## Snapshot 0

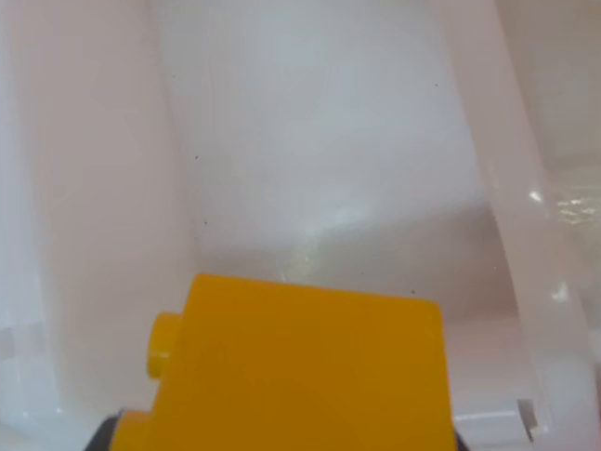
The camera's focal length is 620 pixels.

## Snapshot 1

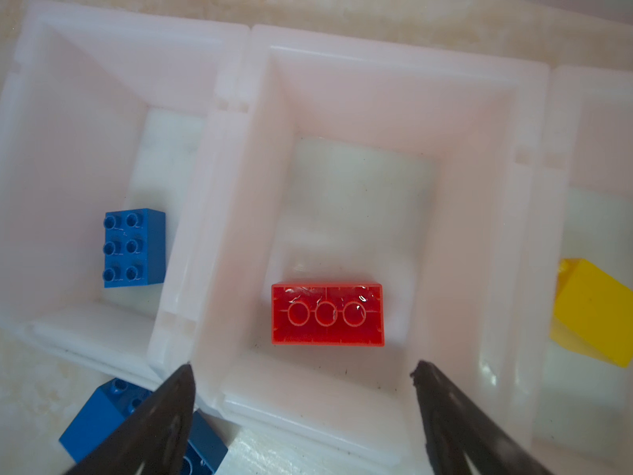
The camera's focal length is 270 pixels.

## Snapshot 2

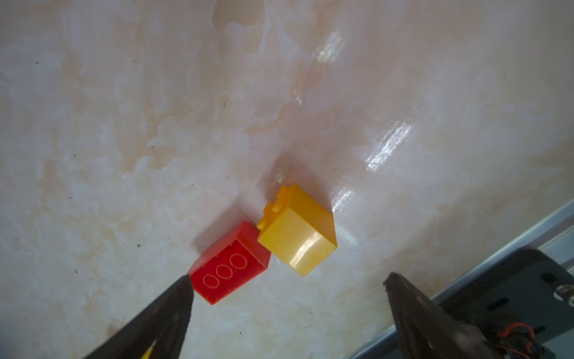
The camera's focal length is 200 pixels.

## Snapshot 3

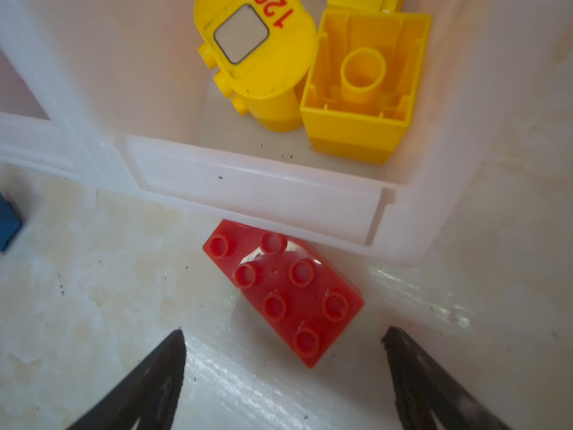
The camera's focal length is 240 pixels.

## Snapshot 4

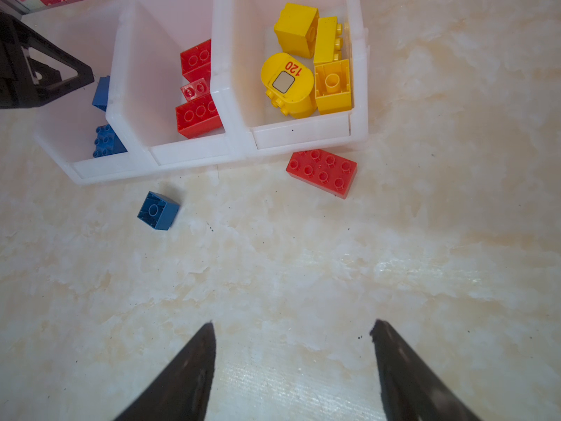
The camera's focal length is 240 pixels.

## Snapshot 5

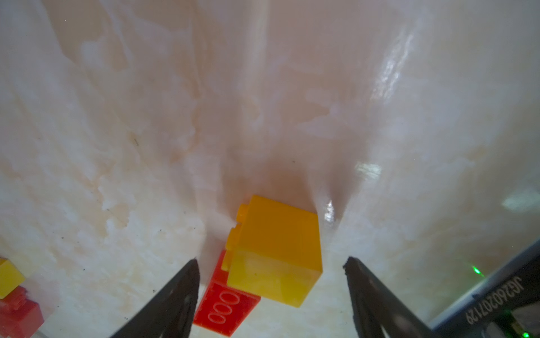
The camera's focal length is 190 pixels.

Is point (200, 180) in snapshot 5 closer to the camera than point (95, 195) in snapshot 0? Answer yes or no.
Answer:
Yes.
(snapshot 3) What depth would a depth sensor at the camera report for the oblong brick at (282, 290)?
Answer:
Approximately 95 millimeters.
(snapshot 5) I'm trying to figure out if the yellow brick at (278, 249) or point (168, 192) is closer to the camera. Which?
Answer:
The yellow brick at (278, 249).
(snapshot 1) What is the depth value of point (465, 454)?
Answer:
Approximately 78 millimeters.
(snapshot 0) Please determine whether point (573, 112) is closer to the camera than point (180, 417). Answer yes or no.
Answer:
No.
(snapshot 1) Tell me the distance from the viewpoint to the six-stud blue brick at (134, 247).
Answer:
Approximately 166 millimeters.
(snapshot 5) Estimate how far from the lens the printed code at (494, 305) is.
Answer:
Approximately 112 millimeters.
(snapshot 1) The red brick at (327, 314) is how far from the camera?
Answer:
Approximately 154 millimeters.
